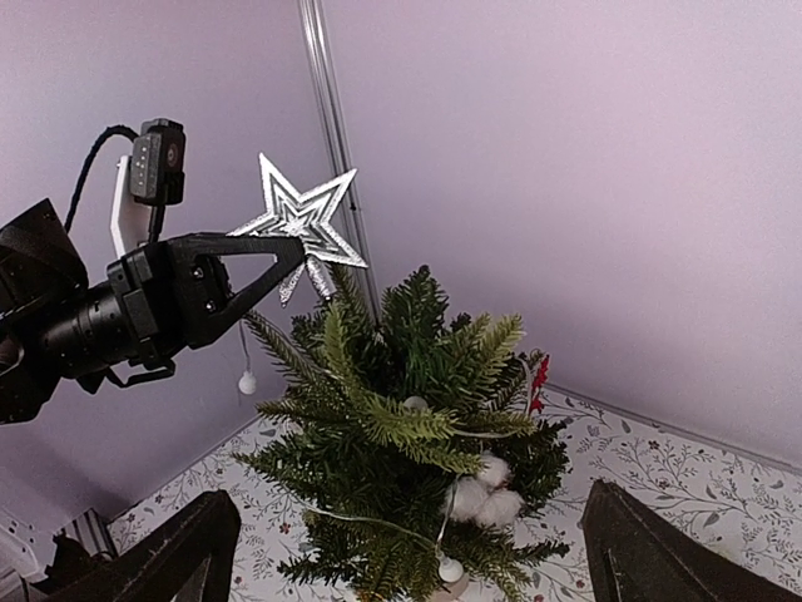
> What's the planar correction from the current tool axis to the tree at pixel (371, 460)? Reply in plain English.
Aligning the claw with the tree at pixel (371, 460) in the gripper frame takes 0.8 inches to the left and 3.9 inches down.
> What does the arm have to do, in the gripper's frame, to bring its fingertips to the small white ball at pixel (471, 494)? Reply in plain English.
In the gripper's frame, the offset from the fingertips to the small white ball at pixel (471, 494) is 1.8 inches to the right, 5.6 inches down and 4.7 inches forward.
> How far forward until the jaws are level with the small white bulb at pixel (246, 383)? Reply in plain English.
Depth-wise, along the approach, the small white bulb at pixel (246, 383) lies in front of the fingers by 7.6 inches.
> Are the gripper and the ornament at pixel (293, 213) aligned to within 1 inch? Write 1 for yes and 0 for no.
0
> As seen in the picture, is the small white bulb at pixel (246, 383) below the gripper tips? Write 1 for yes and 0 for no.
0.
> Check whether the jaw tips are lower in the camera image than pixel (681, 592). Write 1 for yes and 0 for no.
0.
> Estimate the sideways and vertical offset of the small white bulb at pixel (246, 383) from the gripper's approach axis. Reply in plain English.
To center the small white bulb at pixel (246, 383) on the tool axis, the gripper moves 4.8 inches to the left and 4.1 inches down.
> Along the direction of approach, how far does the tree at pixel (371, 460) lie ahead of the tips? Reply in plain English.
In the gripper's forward direction, the gap from the tips to the tree at pixel (371, 460) measures 4.4 inches.
